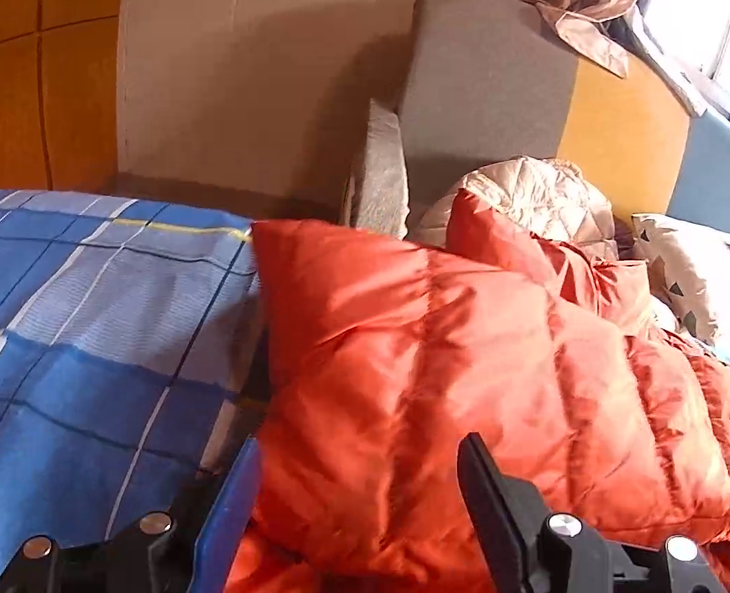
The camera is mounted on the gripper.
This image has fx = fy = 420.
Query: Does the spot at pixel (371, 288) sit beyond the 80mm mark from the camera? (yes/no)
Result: yes
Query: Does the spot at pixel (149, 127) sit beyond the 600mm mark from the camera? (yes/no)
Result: yes
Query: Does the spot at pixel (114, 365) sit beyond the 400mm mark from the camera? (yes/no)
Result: no
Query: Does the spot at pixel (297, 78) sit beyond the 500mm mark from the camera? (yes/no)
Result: yes
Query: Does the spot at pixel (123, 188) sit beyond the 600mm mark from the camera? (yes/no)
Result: yes
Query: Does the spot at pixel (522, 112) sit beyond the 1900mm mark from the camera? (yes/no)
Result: no
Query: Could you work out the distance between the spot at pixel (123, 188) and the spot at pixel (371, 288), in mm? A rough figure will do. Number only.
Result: 1538
